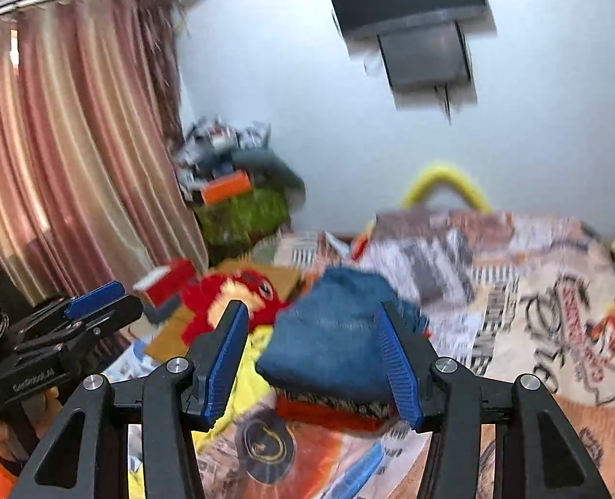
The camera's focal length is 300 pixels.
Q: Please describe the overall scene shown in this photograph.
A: The photograph shows a cluttered room in which black gripper arms with blue pads extend over a surface covered in patterned fabric. A folded blue denim item rests on a red patterned cloth, with a yellow cloth and a red plush-like item nearby. Long striped curtains hang on the left, and dark box-like objects are mounted on the pale wall.
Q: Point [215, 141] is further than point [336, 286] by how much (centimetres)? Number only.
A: 109.8
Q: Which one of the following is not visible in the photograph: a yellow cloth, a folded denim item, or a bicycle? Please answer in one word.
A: Bicycle
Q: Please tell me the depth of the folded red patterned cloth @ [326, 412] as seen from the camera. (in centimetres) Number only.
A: 45.1
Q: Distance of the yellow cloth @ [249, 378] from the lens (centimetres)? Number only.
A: 52.2
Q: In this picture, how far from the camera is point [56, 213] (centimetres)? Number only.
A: 117.4
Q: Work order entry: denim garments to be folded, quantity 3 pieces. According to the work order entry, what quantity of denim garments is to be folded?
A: 3 pieces
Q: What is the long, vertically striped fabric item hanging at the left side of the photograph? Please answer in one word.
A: Curtain
